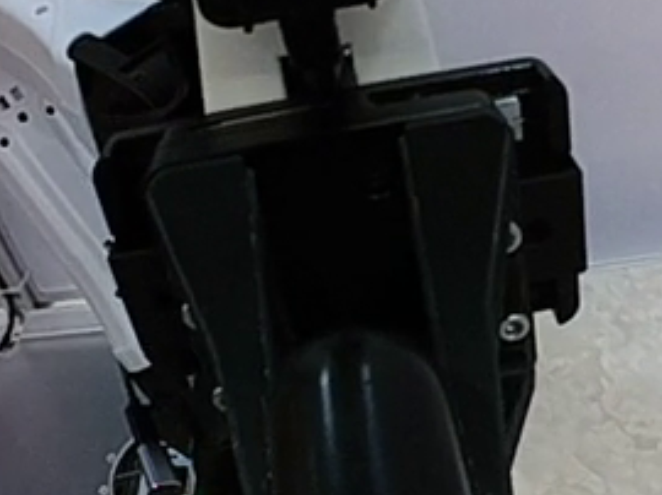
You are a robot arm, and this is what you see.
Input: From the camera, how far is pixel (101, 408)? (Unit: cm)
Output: It's roughly 66.5cm from the lens.
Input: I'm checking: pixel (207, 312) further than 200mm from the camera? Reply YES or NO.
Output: NO
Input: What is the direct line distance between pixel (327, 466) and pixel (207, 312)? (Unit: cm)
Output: Close to 4.6cm.
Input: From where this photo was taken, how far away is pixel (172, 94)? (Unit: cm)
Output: Approximately 27.4cm.
